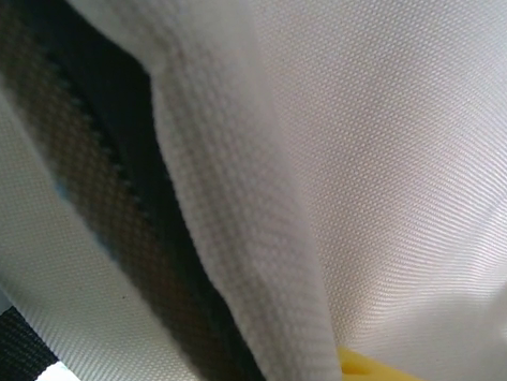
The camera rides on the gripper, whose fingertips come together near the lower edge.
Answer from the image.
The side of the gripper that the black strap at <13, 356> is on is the left.
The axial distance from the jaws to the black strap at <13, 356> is 8 mm.
